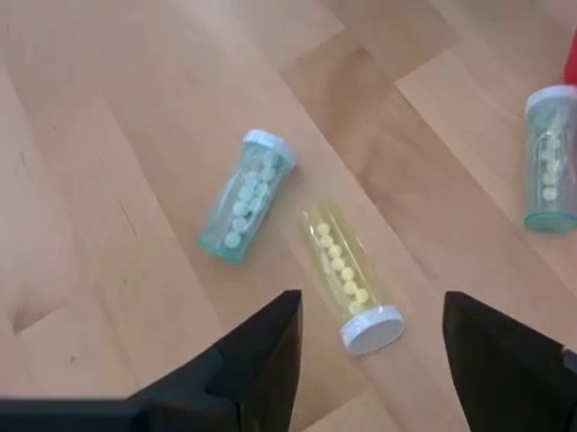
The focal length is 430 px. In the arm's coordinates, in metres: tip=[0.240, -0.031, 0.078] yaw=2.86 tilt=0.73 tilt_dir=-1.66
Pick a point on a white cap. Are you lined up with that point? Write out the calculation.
White cap: at (371, 329)
Where the gripper would land, going straight down: (392, 351)
Gap right in the image ≈ -0.009 m
Gap up in the image ≈ 0.008 m
Image right, in the arm's axes = (cos(yaw), sin(yaw)) = (cos(2.86), sin(2.86)) = (-0.961, 0.278)
Image up, in the arm's axes = (-sin(yaw), cos(yaw)) = (-0.278, -0.961)
Move = gap right × image right + gap up × image up = -0.009 × (-0.961, 0.278) + 0.008 × (-0.278, -0.961) = (0.006, -0.010) m
Goal = tip + move = (0.240, -0.031) + (0.006, -0.010) = (0.246, -0.041) m
Length of the move = √(0.006² + (-0.010)²) = 0.012 m
Lined up (within 0.02 m)? 0.012 < 0.02, so yes
